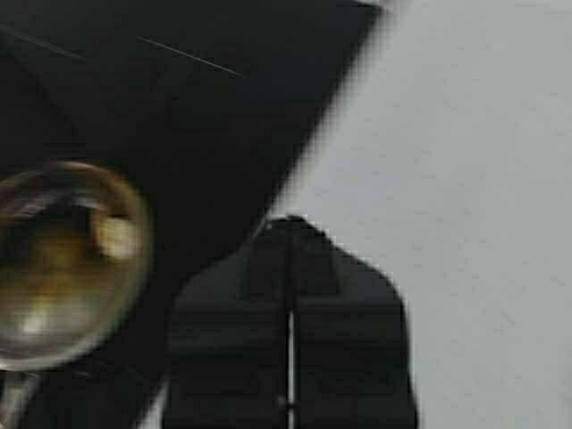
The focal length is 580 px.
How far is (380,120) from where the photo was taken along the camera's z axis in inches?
21.53

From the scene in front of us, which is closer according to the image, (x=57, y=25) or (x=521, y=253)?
(x=521, y=253)

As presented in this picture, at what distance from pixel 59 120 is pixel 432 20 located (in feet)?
1.310

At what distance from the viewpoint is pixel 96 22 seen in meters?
0.648

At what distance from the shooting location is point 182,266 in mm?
509

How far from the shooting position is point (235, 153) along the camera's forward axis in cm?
55.2

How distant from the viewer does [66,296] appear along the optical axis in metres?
0.512

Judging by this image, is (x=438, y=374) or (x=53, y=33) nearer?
(x=438, y=374)

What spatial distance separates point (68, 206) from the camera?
542 mm

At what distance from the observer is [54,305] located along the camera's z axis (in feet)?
1.667

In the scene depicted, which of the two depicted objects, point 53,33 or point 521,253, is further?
point 53,33

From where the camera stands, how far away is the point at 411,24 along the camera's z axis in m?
0.588

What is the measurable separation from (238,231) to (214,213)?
1.22 inches

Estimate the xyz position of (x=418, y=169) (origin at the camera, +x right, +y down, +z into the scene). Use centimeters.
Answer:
(9.9, -2.9, 52.0)

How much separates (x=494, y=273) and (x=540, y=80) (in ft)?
0.647

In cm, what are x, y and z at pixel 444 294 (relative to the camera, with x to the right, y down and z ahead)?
(11.1, 7.6, 47.0)

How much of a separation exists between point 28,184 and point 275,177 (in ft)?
0.748

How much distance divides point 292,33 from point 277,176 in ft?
0.552

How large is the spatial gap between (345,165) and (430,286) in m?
0.136

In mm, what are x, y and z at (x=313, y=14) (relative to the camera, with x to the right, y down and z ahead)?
(5, -199, 610)

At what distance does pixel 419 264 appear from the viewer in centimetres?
48.3
